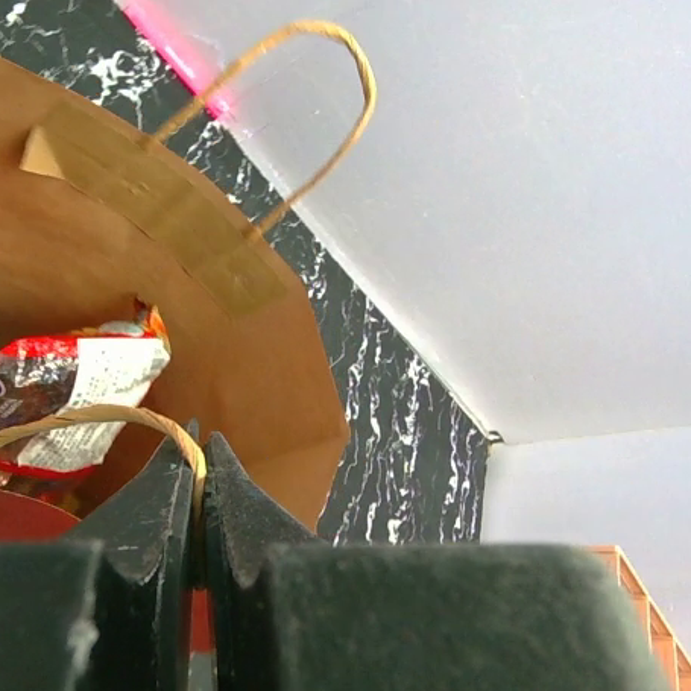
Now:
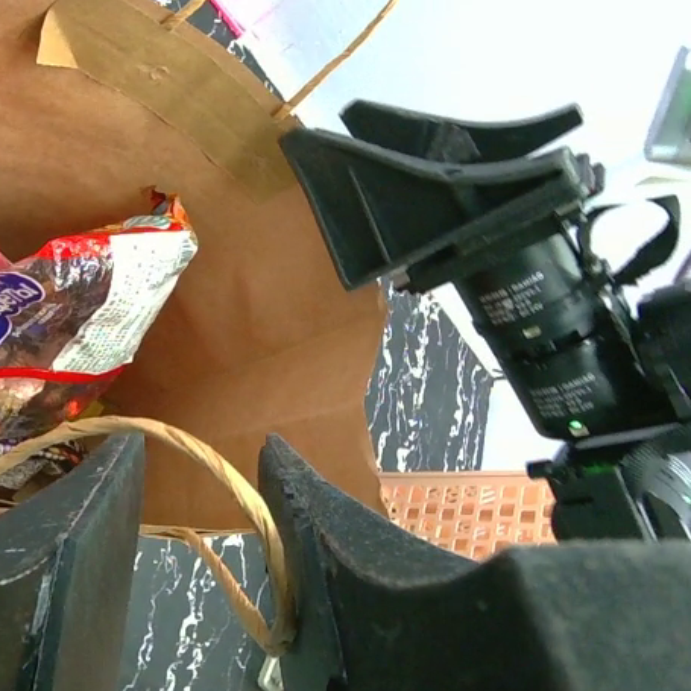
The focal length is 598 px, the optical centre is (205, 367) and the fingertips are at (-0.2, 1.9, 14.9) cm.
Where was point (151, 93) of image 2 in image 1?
[131, 206]
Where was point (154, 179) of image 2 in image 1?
[136, 287]
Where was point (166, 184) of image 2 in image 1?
[147, 292]
